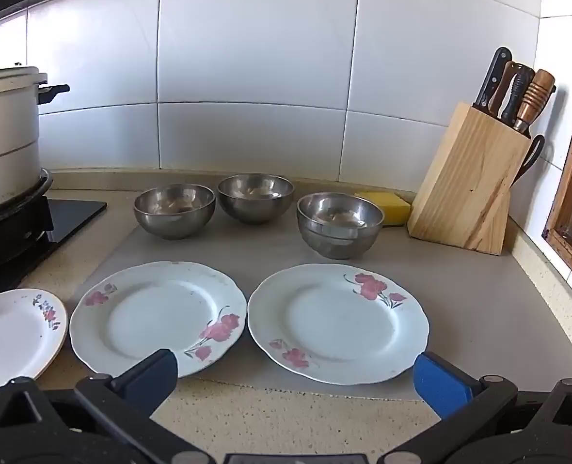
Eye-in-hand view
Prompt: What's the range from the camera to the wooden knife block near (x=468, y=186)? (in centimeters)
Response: ~46.2 cm

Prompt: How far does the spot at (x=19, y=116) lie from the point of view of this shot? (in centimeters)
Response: ~36.2 cm

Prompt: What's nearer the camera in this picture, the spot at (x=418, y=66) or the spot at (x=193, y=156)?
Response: The spot at (x=418, y=66)

